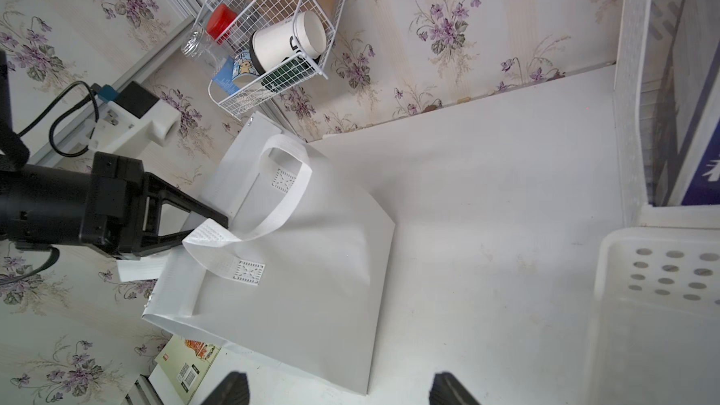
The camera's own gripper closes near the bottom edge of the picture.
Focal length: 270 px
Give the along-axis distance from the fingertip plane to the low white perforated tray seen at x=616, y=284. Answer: 13.1 centimeters
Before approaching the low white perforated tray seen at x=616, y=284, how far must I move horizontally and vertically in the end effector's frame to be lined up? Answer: 24.3 centimeters right, 5.7 centimeters down
